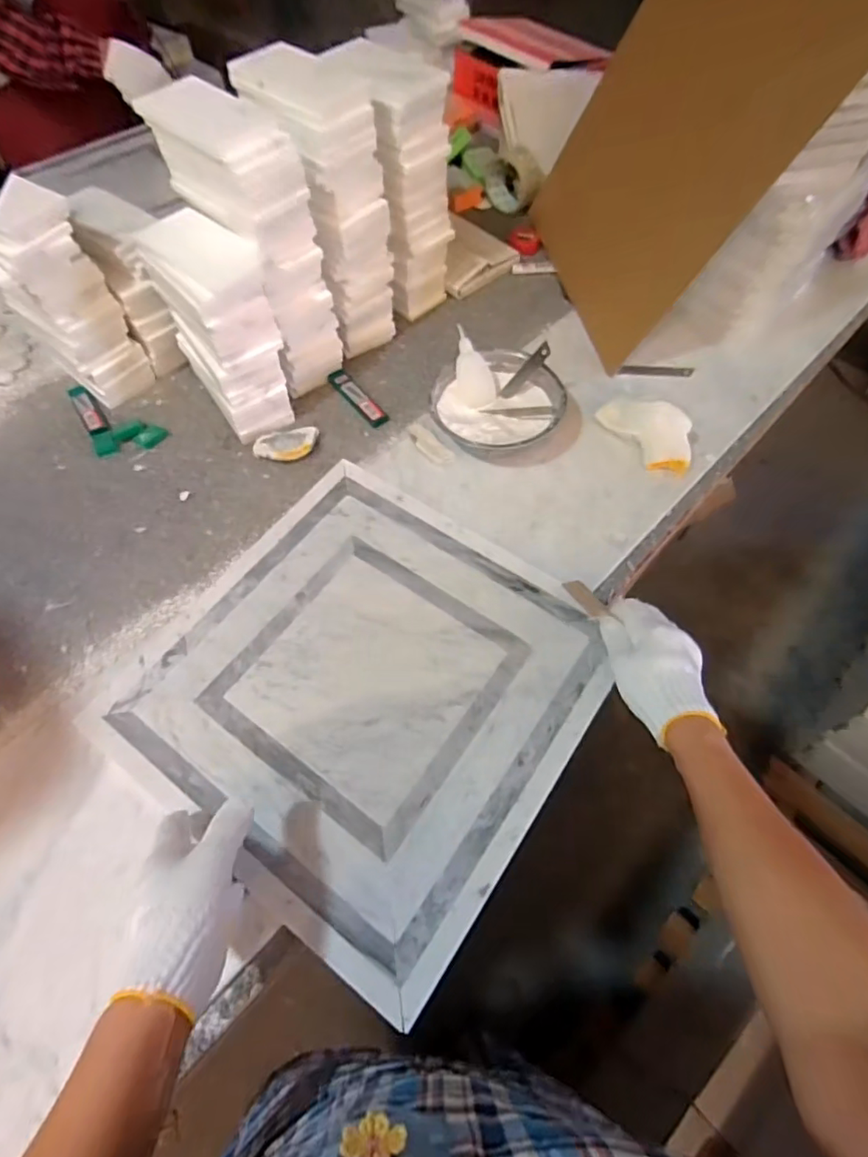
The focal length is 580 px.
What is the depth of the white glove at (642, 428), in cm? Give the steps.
Opposite edges: (597, 422), (692, 422)
True span: about 11.5 cm
Apparent span = 692 - 597 = 95 px
Depth = focal length * true span / apparent span = 580 * 11.5 / 95 = 70.2 cm
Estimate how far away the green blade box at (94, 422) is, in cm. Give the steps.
Opposite edges: (78, 386), (111, 455)
True span: about 10.1 cm
Apparent span = sqrt((111 - 78)^2 + (455 - 386)^2) = 76 px
Depth = focal length * true span / apparent span = 580 * 10.1 / 76 = 77.1 cm
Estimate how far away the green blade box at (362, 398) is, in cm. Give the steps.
Opposite edges: (332, 373), (384, 424)
True span: about 9.7 cm
Apparent span = sqrt((384 - 332)^2 + (424 - 373)^2) = 73 px
Depth = focal length * true span / apparent span = 580 * 9.7 / 73 = 77.1 cm
